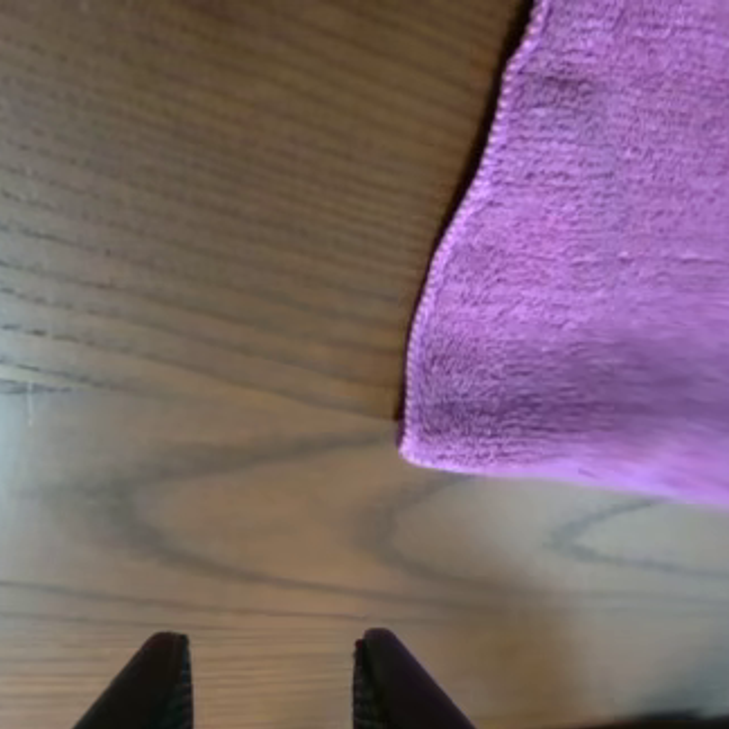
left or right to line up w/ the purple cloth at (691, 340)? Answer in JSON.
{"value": "right"}
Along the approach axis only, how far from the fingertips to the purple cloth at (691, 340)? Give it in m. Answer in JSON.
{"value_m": 0.171}
